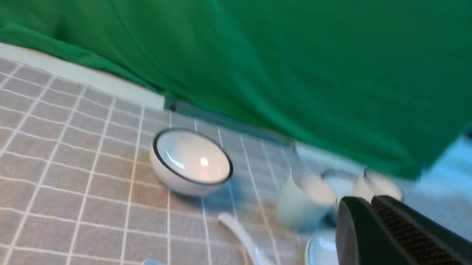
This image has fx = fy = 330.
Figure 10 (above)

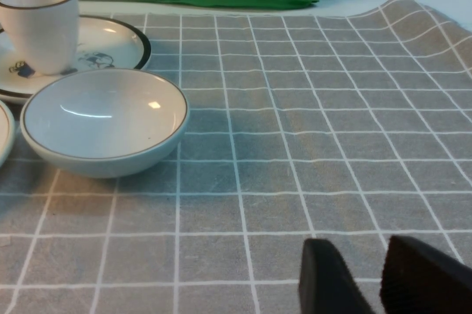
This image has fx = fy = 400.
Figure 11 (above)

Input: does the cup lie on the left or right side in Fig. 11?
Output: left
